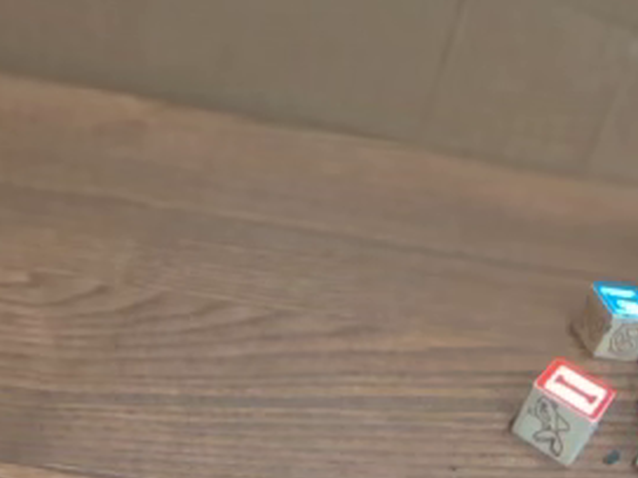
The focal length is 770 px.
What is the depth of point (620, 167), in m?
0.652
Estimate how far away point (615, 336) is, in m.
0.415
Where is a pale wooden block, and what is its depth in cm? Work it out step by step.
Position in the image: (571, 397)
Opposite edges: (540, 447), (584, 373)
Span in pixels = √((584 - 540)² + (447 - 373)²) = 86 px
True span ≈ 4.0 cm
Depth = focal length × true span / span in pixels = 770 × 4.0 / 86 = 35.8 cm
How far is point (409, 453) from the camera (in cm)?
33.4
